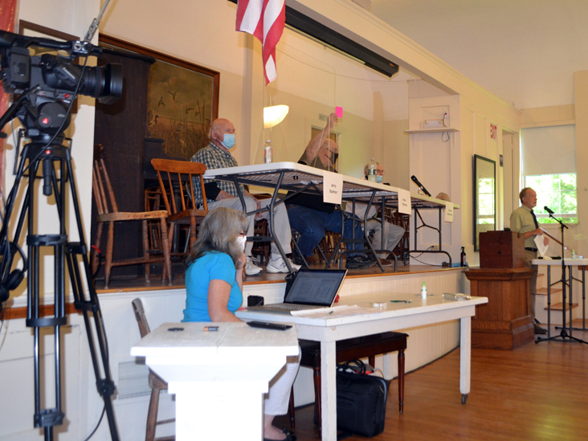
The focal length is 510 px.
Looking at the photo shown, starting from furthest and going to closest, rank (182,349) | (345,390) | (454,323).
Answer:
(454,323)
(345,390)
(182,349)

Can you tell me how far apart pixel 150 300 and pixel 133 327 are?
154 mm

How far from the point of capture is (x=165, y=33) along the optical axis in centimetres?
597

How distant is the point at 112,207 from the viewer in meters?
2.94

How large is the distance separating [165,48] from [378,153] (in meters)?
5.09

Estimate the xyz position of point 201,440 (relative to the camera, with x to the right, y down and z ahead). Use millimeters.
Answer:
(-208, 494, 1144)

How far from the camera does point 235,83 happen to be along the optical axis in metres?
6.87

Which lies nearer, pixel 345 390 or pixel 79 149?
pixel 79 149

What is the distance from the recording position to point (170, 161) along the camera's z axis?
317 cm

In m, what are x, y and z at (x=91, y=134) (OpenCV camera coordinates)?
(-0.91, -0.39, 2.28)

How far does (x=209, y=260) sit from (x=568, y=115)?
7796 millimetres

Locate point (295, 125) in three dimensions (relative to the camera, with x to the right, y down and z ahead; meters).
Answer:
(0.02, -1.39, 7.50)

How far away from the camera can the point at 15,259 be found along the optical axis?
81.5 inches

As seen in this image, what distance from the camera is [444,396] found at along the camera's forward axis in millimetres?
3386

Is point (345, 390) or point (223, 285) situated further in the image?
point (345, 390)

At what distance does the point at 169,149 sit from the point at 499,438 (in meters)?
4.68

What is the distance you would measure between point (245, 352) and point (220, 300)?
0.92 meters

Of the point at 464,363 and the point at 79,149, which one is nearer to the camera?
the point at 79,149

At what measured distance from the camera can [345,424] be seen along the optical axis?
2631mm

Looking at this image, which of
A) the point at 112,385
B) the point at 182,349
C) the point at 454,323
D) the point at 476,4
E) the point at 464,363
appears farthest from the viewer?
the point at 476,4

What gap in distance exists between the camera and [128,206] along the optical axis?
325 cm

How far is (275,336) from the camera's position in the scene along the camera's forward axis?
129cm

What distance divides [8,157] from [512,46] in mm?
8190
